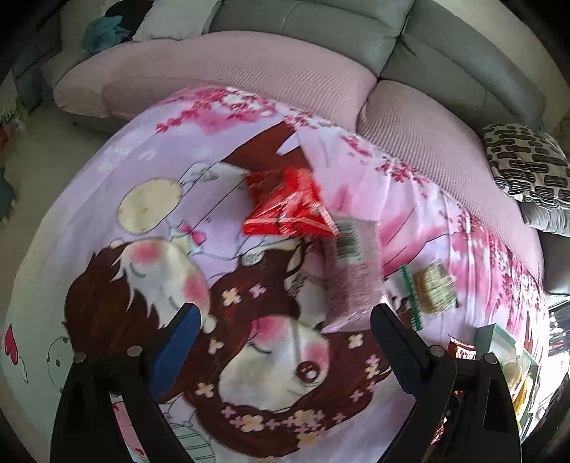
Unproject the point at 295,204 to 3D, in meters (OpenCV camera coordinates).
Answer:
(0.008, -0.028, 0.148)

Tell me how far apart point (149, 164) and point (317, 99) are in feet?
1.054

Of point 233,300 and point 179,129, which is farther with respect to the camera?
point 179,129

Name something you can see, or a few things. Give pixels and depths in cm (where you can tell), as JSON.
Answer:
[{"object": "pink packet", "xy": [353, 271], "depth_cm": 15.5}, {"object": "pink cartoon cloth", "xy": [107, 199], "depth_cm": 16.7}, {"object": "clear-wrapped round cake", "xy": [433, 283]}]

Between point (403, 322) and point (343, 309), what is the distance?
0.083 meters

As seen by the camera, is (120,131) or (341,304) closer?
(341,304)

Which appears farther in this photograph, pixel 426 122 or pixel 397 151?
pixel 426 122

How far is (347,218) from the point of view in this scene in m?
0.184

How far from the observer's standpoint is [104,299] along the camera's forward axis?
0.439ft

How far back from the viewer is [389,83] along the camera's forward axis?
1.794ft

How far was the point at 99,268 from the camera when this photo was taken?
141 mm

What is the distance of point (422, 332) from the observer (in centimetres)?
17.7

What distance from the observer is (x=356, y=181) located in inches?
9.25

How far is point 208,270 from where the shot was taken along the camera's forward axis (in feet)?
0.543

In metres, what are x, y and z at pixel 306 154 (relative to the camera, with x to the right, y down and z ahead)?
(0.025, -0.104, 0.236)

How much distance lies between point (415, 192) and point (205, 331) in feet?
0.970

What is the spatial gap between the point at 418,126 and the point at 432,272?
1.168ft

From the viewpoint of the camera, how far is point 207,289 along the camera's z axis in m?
0.162
